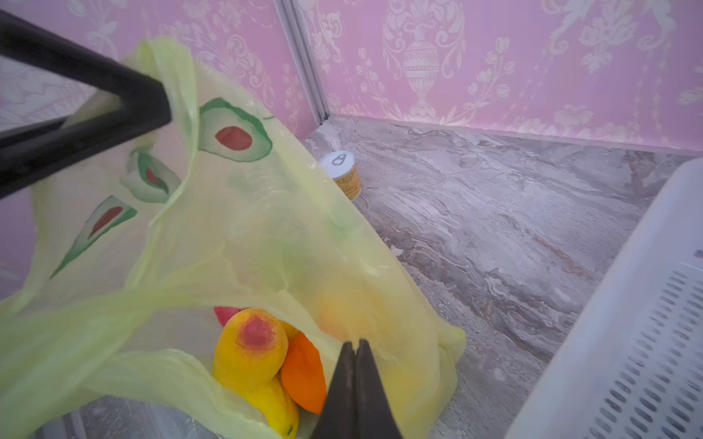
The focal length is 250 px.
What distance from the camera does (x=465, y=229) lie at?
1.194 feet

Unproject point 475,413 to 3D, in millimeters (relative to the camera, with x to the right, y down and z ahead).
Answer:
(115, 177, 232)

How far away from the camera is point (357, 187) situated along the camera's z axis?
46.0 centimetres

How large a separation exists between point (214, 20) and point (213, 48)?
0.159 feet

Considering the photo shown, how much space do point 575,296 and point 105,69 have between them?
406mm

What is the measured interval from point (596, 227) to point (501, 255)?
12.6cm

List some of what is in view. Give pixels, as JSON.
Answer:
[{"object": "fruit", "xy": [248, 357]}]

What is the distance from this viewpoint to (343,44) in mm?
594

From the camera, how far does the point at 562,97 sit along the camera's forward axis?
16.67 inches

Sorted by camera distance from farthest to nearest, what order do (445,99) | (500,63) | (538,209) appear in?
1. (445,99)
2. (500,63)
3. (538,209)

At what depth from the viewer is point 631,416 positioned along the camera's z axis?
8.16 inches

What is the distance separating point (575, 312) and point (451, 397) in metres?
0.16

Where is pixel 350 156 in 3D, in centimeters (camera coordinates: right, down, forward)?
(-0.4, -9.9, 45.3)

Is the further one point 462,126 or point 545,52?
point 462,126

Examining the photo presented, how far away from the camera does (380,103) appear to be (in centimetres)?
64.2

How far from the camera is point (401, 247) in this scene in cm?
37.1

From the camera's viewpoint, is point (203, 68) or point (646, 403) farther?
point (646, 403)

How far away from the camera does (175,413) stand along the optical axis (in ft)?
0.97
